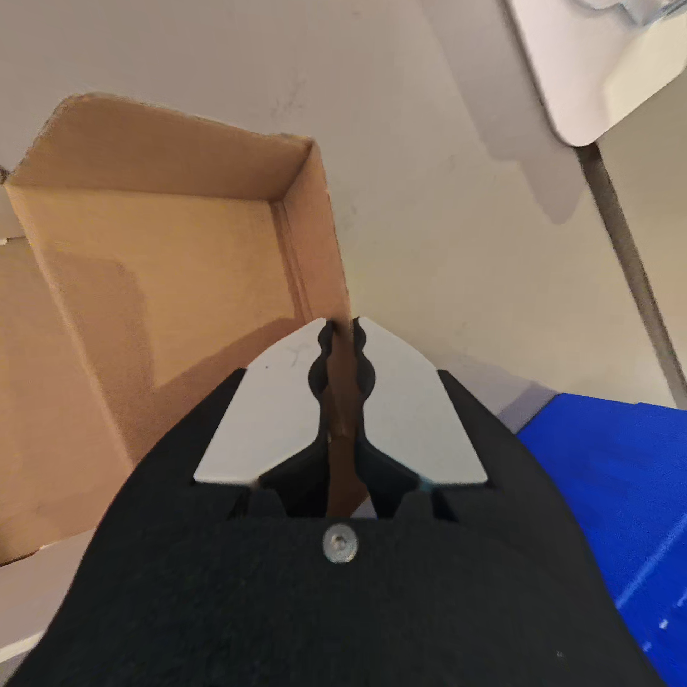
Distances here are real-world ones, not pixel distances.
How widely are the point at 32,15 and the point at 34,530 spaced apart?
231mm

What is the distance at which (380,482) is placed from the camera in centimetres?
7.1

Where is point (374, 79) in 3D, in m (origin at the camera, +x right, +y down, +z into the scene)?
(0.018, -0.155, 0.169)

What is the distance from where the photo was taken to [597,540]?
0.475 feet

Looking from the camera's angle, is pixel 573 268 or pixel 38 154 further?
pixel 573 268

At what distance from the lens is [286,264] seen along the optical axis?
15.8 centimetres

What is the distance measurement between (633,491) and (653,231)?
0.785 ft

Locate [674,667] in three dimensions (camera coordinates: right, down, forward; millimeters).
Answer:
(245, 240, 214)

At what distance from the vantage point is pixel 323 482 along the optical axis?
0.144 metres

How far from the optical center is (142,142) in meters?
0.094

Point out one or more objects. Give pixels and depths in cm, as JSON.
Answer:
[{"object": "brown lid", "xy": [167, 260], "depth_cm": 12.5}]

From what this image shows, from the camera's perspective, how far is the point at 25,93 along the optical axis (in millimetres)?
125

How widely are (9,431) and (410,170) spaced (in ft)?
0.827

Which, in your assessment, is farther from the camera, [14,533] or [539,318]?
[539,318]

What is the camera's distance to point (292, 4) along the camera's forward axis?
15.2cm

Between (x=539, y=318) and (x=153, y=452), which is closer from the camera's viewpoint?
(x=153, y=452)

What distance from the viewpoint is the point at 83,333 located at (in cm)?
10.9

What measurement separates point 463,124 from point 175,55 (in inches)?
6.63
